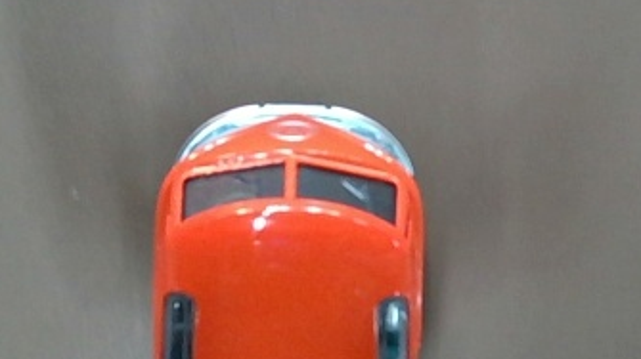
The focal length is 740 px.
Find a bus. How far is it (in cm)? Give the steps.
Location: (291, 222)
Edges: (155, 345), (418, 345)
Apparent size = 418 - 155 = 263 px
Actual size ≈ 4.4 cm
Distance from the camera = focal length · actual size / apparent size = 740 · 4.4 / 263 = 12.4 cm
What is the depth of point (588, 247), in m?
0.17
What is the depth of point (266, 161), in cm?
12.5
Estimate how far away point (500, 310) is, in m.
0.18
